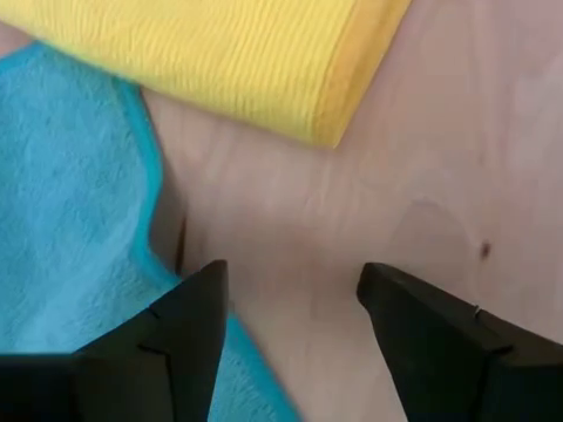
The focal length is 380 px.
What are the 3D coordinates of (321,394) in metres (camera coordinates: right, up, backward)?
(0.011, -0.051, -0.105)

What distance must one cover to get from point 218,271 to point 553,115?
0.288 feet

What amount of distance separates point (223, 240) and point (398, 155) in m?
0.051

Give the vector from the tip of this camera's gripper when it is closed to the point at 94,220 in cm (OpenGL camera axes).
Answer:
(-6.0, 1.7, -0.1)

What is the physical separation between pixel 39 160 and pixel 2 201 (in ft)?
0.061

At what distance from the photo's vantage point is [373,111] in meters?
0.097

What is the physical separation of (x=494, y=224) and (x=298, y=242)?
0.159 feet

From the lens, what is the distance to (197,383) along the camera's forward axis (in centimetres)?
7.4

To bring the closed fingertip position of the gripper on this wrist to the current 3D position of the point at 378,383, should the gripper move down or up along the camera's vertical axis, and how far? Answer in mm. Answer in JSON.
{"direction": "down", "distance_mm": 26}

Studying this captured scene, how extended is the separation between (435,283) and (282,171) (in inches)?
1.92

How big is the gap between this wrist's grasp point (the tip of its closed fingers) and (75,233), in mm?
68

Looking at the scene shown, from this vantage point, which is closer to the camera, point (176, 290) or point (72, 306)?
point (176, 290)

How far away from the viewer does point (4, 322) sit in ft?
0.379

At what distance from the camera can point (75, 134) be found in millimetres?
110

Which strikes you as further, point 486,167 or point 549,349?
point 486,167

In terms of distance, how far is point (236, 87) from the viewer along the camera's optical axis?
0.300 ft

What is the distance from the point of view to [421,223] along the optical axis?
0.320 feet

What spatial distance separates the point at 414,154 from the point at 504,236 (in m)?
0.030

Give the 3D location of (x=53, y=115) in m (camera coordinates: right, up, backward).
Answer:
(-0.069, 0.029, -0.111)

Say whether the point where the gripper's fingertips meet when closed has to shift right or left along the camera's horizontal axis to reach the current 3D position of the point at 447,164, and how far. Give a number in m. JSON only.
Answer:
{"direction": "right", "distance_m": 0.037}

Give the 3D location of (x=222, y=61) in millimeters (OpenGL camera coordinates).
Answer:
(-14, 36, -91)

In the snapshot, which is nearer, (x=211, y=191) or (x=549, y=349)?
(x=549, y=349)

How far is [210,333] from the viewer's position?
83 mm

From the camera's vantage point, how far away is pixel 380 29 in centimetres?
9.0

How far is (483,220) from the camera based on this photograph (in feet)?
0.314
